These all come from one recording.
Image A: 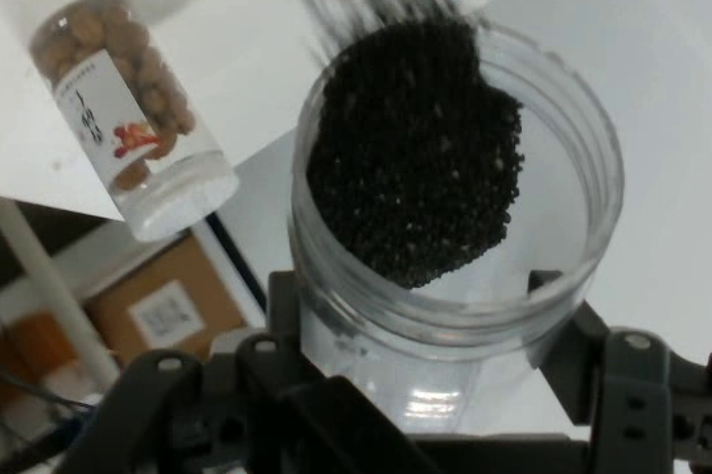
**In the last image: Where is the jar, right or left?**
left

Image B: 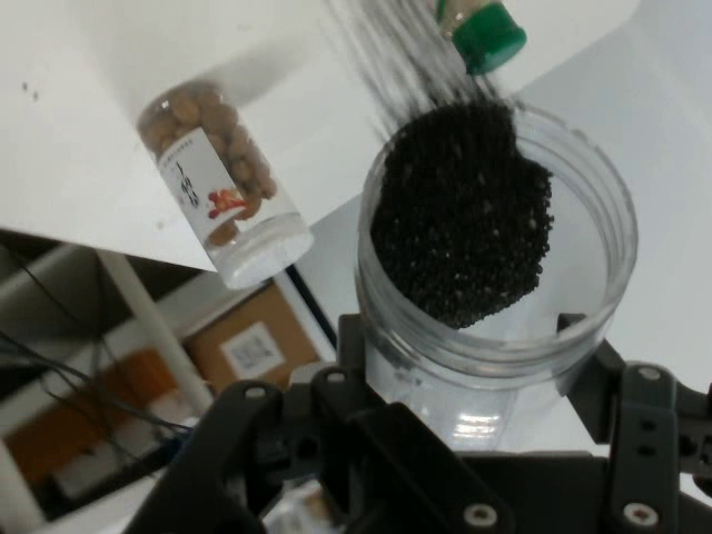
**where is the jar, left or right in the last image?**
left

